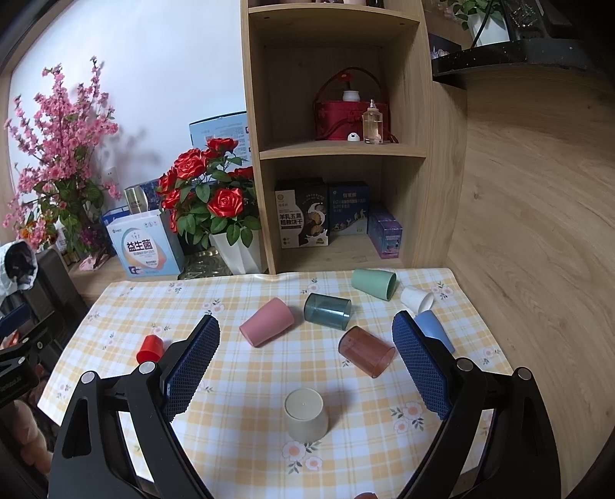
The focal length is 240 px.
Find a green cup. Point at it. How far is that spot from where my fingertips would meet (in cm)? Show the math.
Where the fingertips would meet: pixel (305, 320), depth ≈ 12.9 cm
Green cup: pixel (376, 283), depth ≈ 56.4 cm
Ahead = object depth − fingertip depth = 56.4 − 12.9 = 43.5 cm
Right of the fingertips ≈ 17.9 cm
Down from the fingertips ≈ 3.2 cm
Distance = √(ahead² + right² + down²) = √(43.5² + 17.9² + 3.2²) = 47.1 cm
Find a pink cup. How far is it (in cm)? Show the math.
Position in the image: (274, 318)
Edges: (258, 311), (276, 335)
Size in the image = √((276 − 258)² + (335 − 311)²) = 30 px
True size ≈ 6.5 cm
Depth = focal length × true size / size in the image = 240 × 6.5 / 30 = 52.0 cm
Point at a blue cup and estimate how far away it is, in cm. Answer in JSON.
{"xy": [426, 319], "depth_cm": 42.7}
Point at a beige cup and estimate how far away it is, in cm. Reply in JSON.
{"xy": [306, 416], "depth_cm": 25.7}
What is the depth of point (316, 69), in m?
0.656
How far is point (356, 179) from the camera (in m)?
0.889
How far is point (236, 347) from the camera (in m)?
0.482
